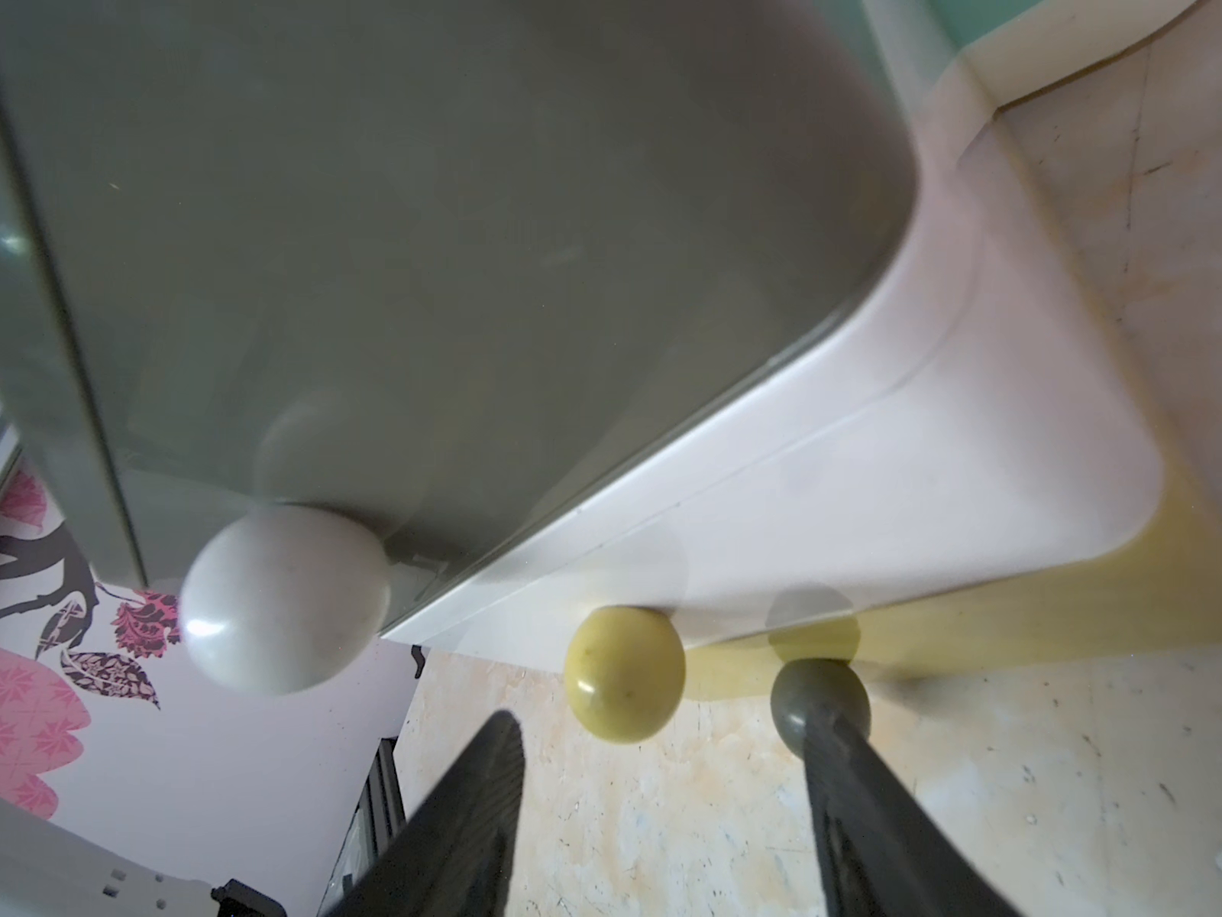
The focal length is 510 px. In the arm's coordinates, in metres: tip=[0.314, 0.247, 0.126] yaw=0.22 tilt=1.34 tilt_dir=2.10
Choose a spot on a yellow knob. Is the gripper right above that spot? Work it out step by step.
Yellow knob: pixel (625, 654)
Spot straight below the gripper: (978, 811)
Offset right in the picture ≈ -0.012 m
Offset up in the picture ≈ 0.018 m
Picture right, in the arm's axes = (cos(yaw), sin(yaw)) = (cos(0.22), sin(0.22)) = (0.976, 0.218)
Picture up, in the arm's axes = (-sin(yaw), cos(yaw)) = (-0.218, 0.976)
Move = offset right × picture right + offset up × picture up = -0.012 × (0.976, 0.218) + 0.018 × (-0.218, 0.976) = (-0.016, 0.015) m
Target = tip + move = (0.314, 0.247) + (-0.016, 0.015) = (0.298, 0.262) m
Length of the move = √((-0.016)² + 0.015²) = 0.022 m
Lined up (within 0.02 m)? 0.022 ≥ 0.02, so no
